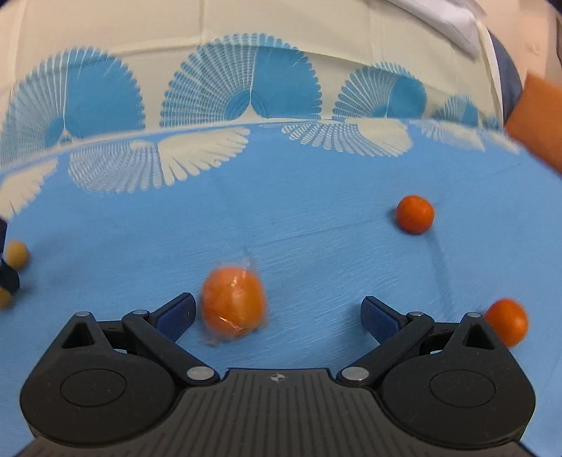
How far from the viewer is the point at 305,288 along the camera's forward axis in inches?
6.44

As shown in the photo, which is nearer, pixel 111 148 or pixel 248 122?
pixel 111 148

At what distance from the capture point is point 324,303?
6.09 inches

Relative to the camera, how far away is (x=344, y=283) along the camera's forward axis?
0.168 meters

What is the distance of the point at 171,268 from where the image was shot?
0.169 meters

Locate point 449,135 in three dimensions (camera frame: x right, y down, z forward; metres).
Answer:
(0.381, -0.225, 0.465)

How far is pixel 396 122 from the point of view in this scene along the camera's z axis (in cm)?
44.5

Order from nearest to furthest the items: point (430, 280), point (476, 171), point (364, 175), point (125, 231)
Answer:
point (430, 280), point (125, 231), point (364, 175), point (476, 171)

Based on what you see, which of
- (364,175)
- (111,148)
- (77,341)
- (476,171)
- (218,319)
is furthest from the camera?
(476,171)

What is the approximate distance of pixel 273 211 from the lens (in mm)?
224

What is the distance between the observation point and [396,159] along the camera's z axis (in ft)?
1.081

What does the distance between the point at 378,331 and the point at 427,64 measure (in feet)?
2.141

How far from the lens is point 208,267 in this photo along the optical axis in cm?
17.3

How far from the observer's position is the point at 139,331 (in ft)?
0.240

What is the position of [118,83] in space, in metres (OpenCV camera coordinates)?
(-0.239, -0.226, 0.287)

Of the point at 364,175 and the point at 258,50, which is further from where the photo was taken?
the point at 258,50

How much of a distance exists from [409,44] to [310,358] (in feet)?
2.097

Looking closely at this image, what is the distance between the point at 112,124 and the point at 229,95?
0.625ft

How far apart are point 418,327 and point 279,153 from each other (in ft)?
0.905

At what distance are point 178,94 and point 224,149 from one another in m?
0.136

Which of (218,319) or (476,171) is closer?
(218,319)

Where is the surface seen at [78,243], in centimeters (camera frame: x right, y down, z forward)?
(-17.4, 0.7, 17.9)

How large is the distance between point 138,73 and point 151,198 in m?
0.230
